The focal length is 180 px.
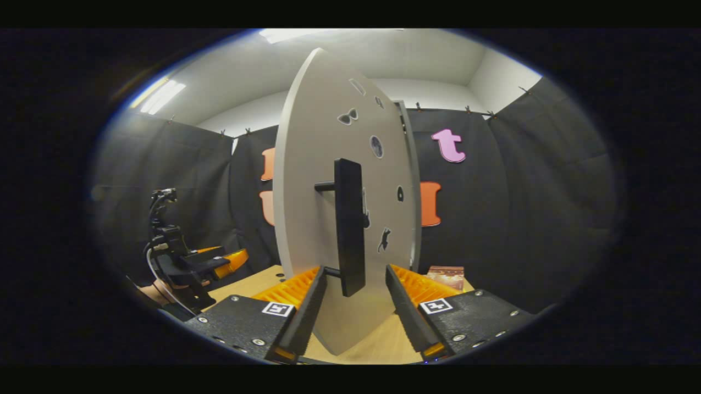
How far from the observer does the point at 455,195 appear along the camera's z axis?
2.775 feet

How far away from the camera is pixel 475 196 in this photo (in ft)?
2.660

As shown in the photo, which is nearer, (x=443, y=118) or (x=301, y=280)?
(x=301, y=280)

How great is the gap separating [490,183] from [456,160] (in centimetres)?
26.8

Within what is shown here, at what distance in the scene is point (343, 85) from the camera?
194mm

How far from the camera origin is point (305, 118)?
0.450 feet

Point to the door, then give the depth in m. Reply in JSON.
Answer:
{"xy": [312, 218], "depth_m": 0.134}

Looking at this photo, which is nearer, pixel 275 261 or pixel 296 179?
pixel 296 179

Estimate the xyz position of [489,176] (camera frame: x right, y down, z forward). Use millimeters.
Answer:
(818, -143, 790)

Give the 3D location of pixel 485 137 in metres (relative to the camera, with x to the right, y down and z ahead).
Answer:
(0.859, -0.441, 0.804)

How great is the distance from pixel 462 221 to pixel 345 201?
37.30 inches

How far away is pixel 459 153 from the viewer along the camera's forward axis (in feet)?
2.799

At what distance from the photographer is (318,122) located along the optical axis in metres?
0.150

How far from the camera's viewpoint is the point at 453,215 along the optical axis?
84.1 cm

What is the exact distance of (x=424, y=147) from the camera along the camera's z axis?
0.917m

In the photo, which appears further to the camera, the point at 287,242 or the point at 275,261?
the point at 275,261

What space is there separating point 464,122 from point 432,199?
0.634m

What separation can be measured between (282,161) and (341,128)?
92 millimetres
